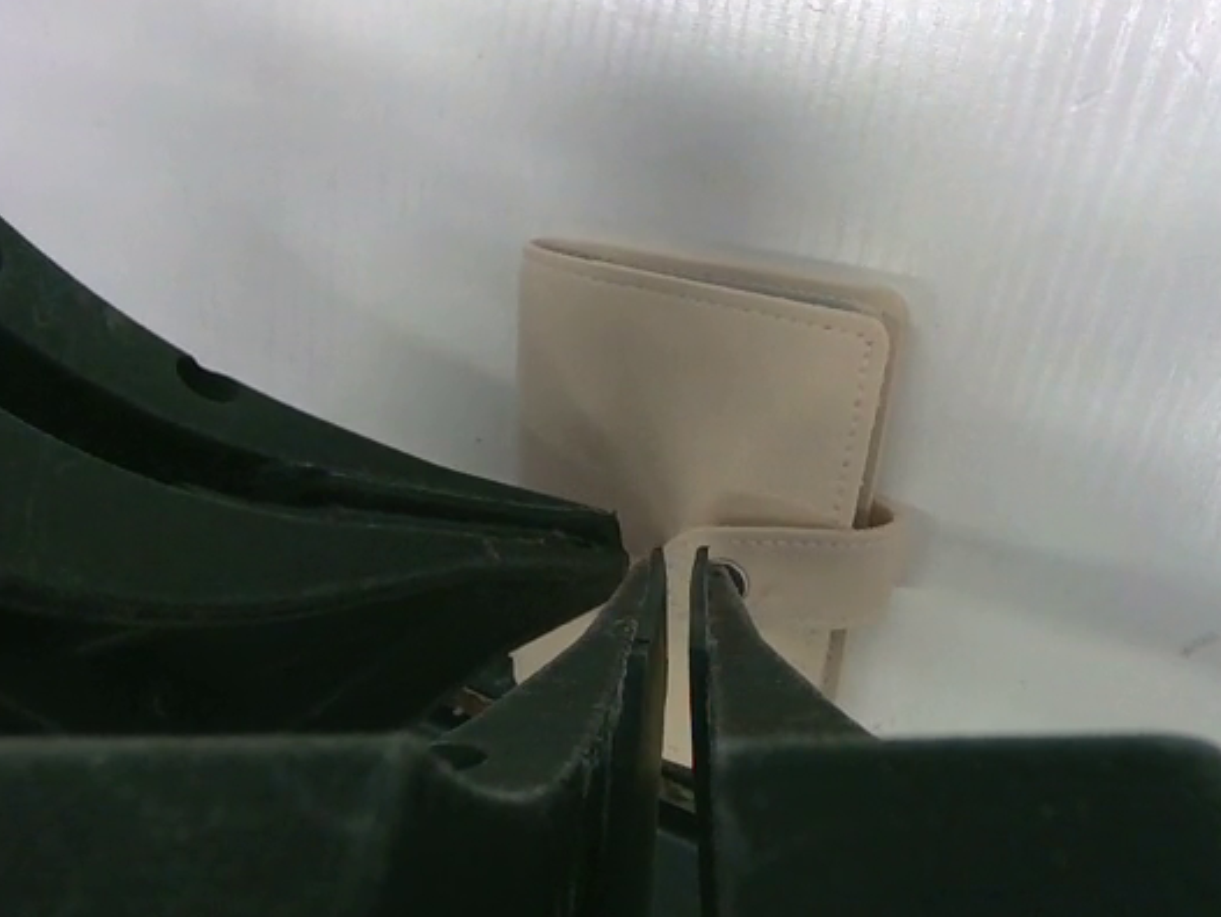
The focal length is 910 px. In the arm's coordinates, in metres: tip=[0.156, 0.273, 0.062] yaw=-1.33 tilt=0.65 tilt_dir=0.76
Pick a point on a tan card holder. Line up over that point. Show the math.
Tan card holder: pixel (702, 398)
Going straight down, the gripper lands at: (739, 519)
Error right in the picture ≈ -0.010 m
Error up in the picture ≈ 0.022 m
Picture right, in the arm's axes = (cos(yaw), sin(yaw)) = (cos(-1.33), sin(-1.33)) = (0.238, -0.971)
Picture up, in the arm's axes = (-sin(yaw), cos(yaw)) = (0.971, 0.238)
Move = error right * picture right + error up * picture up = -0.010 * (0.238, -0.971) + 0.022 * (0.971, 0.238) = (0.019, 0.015) m
New position = tip + move = (0.156, 0.273) + (0.019, 0.015) = (0.175, 0.288) m
Distance to move = sqrt(0.019^2 + 0.015^2) = 0.024 m
Lined up already (within 0.02 m)? 0.024 >= 0.02, so no
